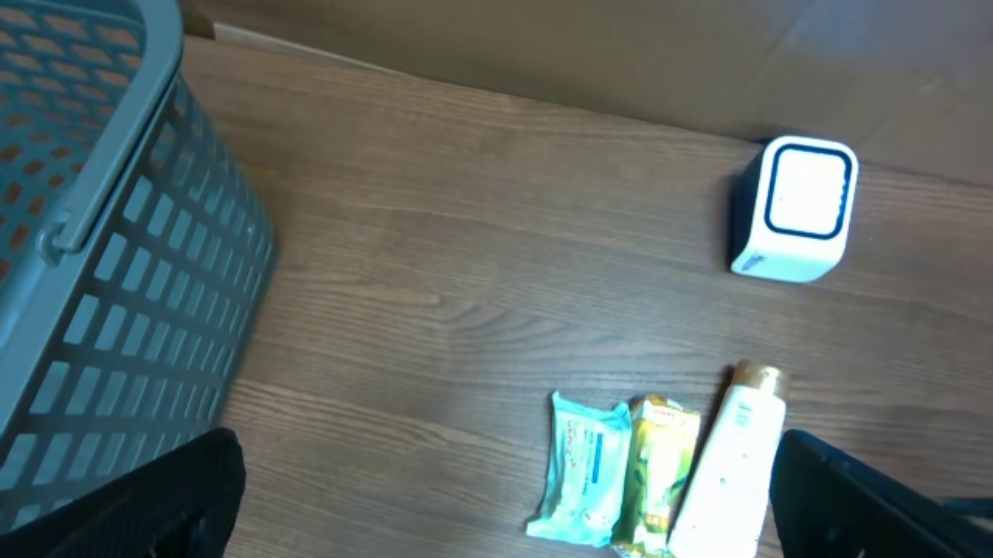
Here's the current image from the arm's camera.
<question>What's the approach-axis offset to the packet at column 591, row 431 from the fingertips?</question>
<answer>27.2 cm.</answer>
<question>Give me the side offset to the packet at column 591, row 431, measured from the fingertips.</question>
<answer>Right by 8.3 cm.</answer>
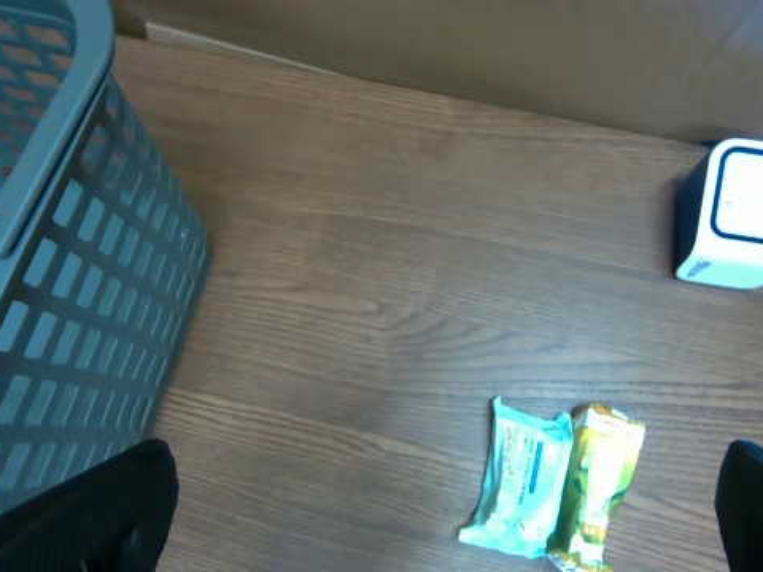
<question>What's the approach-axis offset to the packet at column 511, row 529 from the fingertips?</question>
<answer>22.7 cm.</answer>
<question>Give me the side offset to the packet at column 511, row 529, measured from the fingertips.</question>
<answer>Right by 6.1 cm.</answer>
